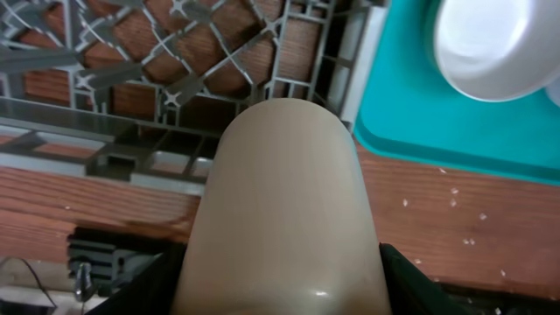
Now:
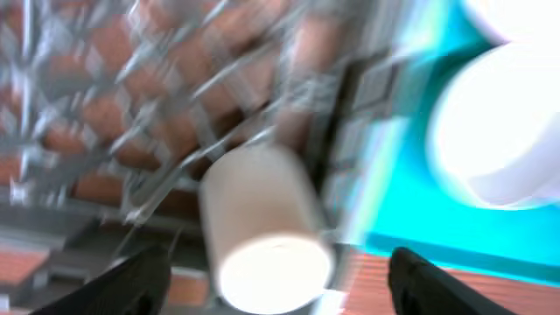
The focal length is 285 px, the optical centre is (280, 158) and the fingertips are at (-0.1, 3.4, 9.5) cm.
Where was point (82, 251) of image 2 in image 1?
[129, 145]
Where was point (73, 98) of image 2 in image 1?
[106, 19]
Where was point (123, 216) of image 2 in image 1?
[157, 125]
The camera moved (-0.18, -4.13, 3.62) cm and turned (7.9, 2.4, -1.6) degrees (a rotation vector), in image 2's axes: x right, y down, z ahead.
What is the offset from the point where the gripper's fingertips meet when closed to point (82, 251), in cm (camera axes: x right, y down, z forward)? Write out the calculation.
Match in image 1: (129, 145)
Lens distortion: small
Without the rotation = (129, 145) rotated by (-7.9, -2.4, 1.6) degrees = (113, 180)
Disparity in y = 180 − 251 = -71 px
Pixels from centre = 180 − 158 = 22 px
Depth = (focal length × move down − pixels from centre × move ahead) ÷ disparity = (285 × (-4.13) − 22 × 3.62) ÷ (-71) = (-1177.05 − 79.64) ÷ (-71) = -1256.69 ÷ (-71) = 17.7 cm
Right of the camera ≈ -12.5 cm
Down from the camera ≈ 5.9 cm
Offset = (right, down, depth) − fingertips = (-12.5, 5.9, 17.7) − (-0.1, 3.4, 9.5) = (-12.4, 2.5, 8.2) cm
Between the fingers? no
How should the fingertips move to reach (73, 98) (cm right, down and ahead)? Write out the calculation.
Match in image 1: (106, 19)
Lens distortion: small
Without the rotation = (106, 19) rotated by (-7.9, -2.4, 1.6) degrees = (103, 57)
Disparity in y = 57 − 98 = -41 px
Pixels from centre = 57 − 158 = -101 px
Depth = (focal length × move down − pixels from centre × move ahead) ÷ disparity = (285 × (-4.13) − (-101) × 3.62) ÷ (-41) = (-1177.05 − (-365.62)) ÷ (-41) = -811.43 ÷ (-41) = 19.8 cm
Right of the camera ≈ -14.6 cm
Down from the camera ≈ -4.2 cm
Offset = (right, down, depth) − fingertips = (-14.6, -4.2, 19.8) − (-0.1, 3.4, 9.5) = (-14.5, -7.6, 10.3) cm
Between the fingers? no
